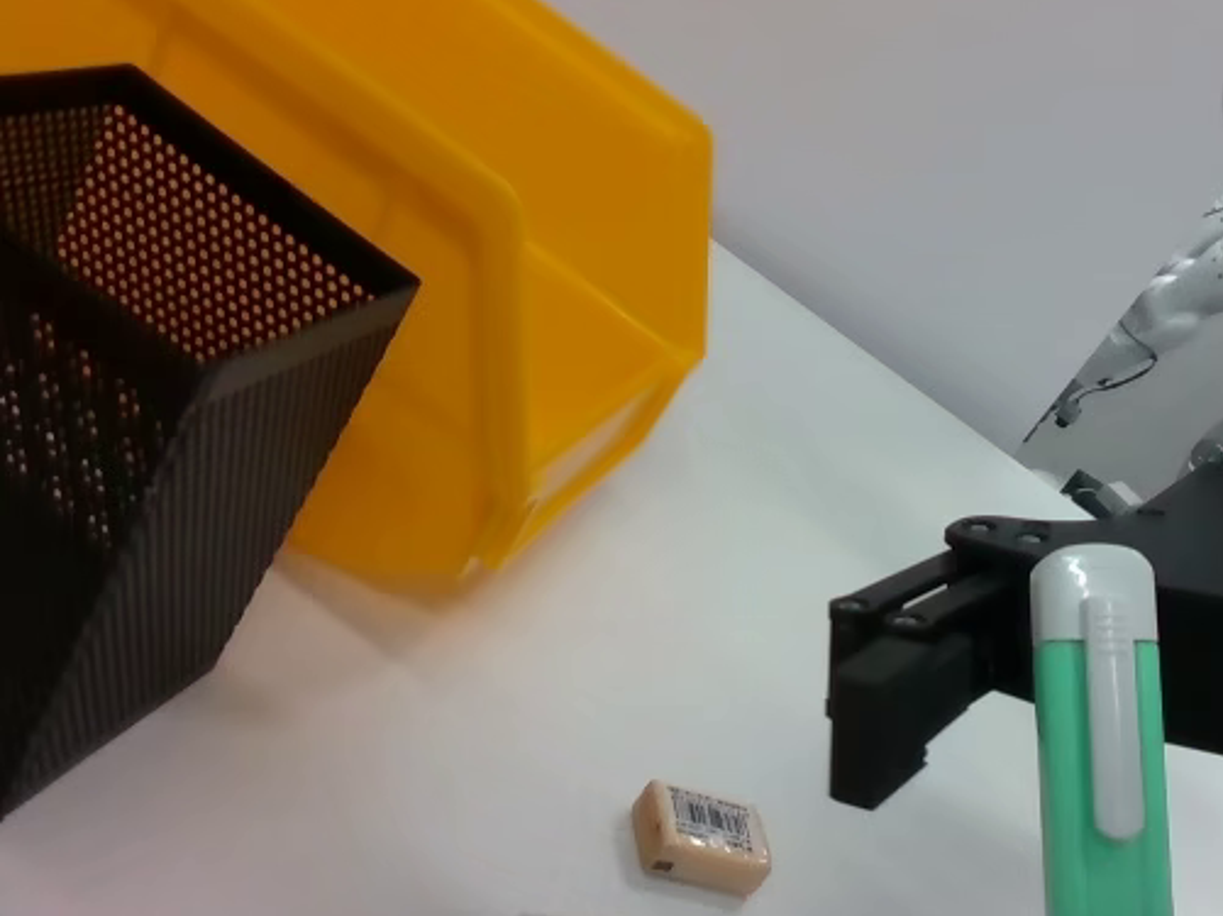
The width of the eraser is 2.3 cm.
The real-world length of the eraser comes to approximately 3.6 cm.
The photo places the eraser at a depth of 36.7 cm.
